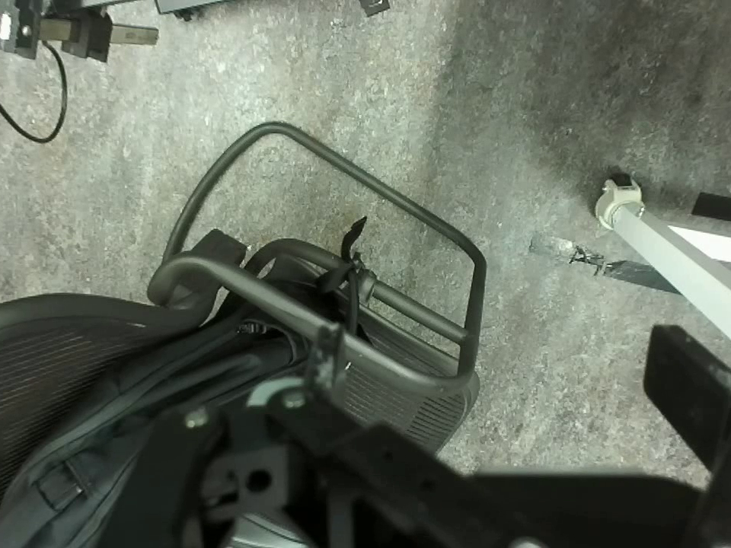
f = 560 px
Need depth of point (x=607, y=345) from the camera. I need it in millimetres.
The depth is 1362 mm.
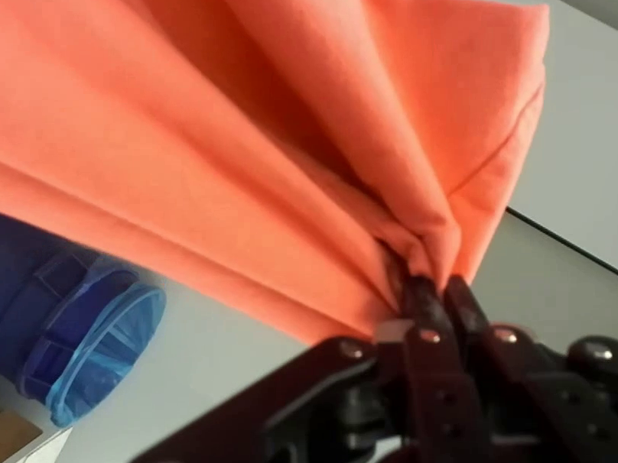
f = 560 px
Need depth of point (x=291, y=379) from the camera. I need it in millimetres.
The depth is 109 mm.
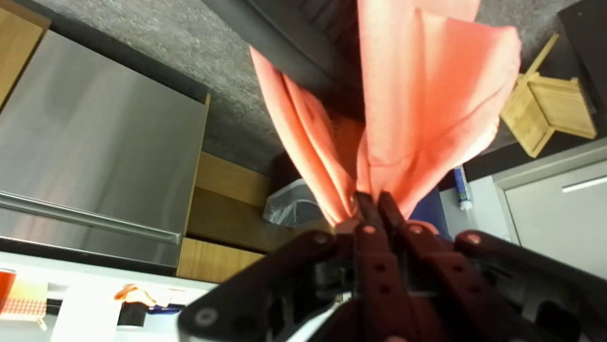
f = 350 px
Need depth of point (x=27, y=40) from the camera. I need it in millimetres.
The depth is 1190 mm.
